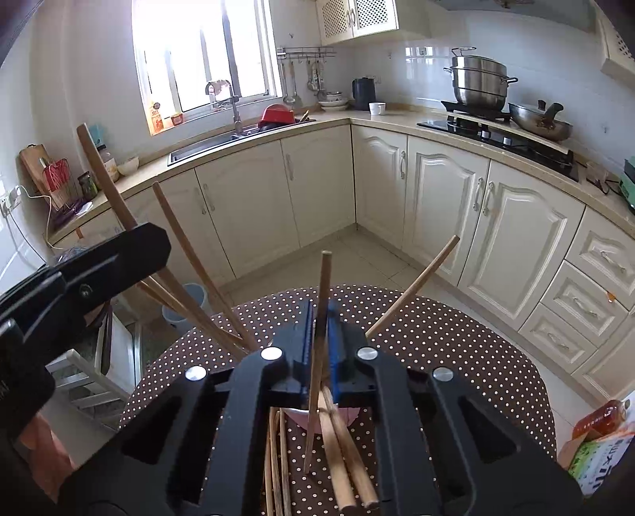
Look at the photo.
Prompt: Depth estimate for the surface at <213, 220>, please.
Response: 3.6 feet.

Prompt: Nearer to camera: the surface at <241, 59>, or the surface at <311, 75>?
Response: The surface at <241, 59>.

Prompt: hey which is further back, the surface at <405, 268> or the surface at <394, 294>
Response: The surface at <405, 268>.

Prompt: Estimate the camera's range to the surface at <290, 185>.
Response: 4.1 feet.

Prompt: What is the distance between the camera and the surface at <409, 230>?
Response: 4.1 feet.

